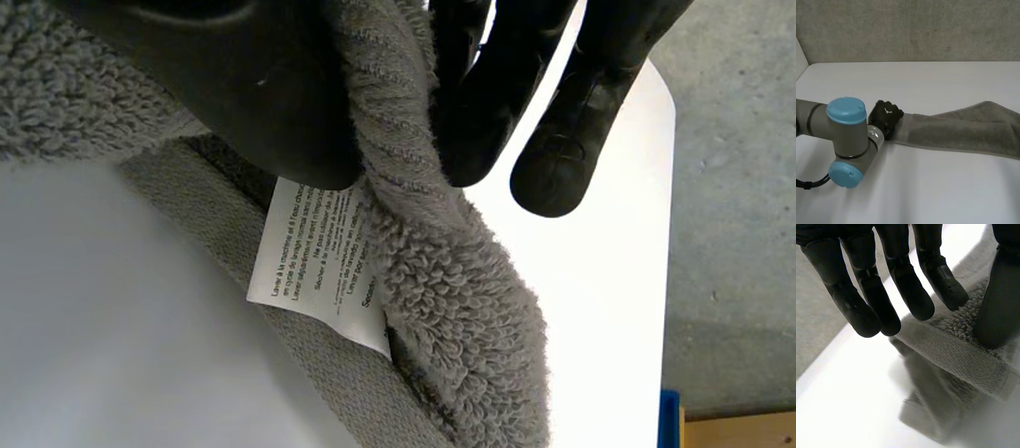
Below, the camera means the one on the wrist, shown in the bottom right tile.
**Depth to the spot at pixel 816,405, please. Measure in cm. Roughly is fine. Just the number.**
32

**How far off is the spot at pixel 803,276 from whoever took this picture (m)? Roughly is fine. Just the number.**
0.54

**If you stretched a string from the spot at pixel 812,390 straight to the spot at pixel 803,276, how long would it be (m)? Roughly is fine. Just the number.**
0.34

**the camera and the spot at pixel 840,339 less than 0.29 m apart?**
Nope.

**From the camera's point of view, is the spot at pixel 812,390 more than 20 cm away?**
Yep.

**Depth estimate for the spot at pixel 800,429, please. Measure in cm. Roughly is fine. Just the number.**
30

